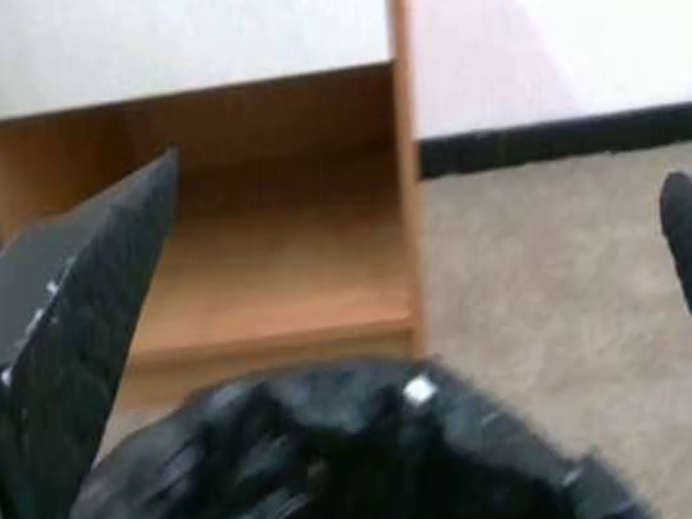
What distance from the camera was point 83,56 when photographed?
0.530 metres

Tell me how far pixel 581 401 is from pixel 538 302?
0.124 meters

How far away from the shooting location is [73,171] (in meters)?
0.702

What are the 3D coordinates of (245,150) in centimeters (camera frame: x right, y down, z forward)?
(-14.1, -11.5, 88.6)

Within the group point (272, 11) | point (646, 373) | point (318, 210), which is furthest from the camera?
point (318, 210)

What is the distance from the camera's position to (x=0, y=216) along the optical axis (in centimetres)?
58.2

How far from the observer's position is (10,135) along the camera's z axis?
23.22 inches

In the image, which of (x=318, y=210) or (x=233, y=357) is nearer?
(x=233, y=357)

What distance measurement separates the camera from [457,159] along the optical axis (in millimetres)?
929

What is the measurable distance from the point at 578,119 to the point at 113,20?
0.654 m

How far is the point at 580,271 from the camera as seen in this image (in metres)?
0.757

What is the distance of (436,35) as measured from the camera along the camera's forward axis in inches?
33.40

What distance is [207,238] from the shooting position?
0.779 metres

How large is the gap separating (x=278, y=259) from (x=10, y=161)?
0.933ft

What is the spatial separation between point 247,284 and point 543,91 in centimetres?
47.4

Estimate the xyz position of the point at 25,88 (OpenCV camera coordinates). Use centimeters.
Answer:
(-27.5, -11.0, 54.2)

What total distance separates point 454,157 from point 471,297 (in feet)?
0.738

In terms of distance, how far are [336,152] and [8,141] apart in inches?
16.29

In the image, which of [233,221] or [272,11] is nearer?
[272,11]

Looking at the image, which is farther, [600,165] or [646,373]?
[600,165]

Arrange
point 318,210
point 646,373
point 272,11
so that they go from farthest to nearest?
point 318,210 > point 646,373 > point 272,11

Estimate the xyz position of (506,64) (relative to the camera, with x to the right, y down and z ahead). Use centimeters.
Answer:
(22.5, -20.6, 86.9)

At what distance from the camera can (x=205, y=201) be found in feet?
2.728
